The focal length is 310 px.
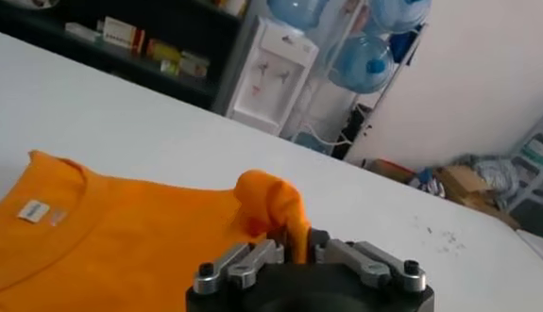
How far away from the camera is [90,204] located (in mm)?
273

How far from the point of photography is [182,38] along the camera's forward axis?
5.401 ft

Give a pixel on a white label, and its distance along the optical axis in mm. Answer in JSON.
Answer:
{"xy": [34, 210], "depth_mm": 250}

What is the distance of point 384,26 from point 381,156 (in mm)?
983

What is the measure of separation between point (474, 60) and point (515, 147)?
0.809 m

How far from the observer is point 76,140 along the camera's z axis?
35.6cm

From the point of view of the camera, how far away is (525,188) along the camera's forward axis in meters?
2.042

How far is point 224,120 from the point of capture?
21.95 inches

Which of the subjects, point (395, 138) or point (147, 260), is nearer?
point (147, 260)

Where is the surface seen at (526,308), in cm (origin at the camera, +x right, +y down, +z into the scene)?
(39.1, 23.4, 45.5)

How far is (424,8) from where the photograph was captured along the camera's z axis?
129.1 cm

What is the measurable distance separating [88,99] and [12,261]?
0.275m

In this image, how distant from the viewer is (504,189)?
6.650 feet

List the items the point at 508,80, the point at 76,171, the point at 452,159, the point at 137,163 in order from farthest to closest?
the point at 452,159, the point at 508,80, the point at 137,163, the point at 76,171

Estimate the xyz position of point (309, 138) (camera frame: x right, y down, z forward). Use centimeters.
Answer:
(22.3, -10.4, 182.8)

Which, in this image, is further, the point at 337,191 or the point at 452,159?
the point at 452,159

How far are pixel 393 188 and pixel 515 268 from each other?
0.259 m

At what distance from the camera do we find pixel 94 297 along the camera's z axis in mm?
220
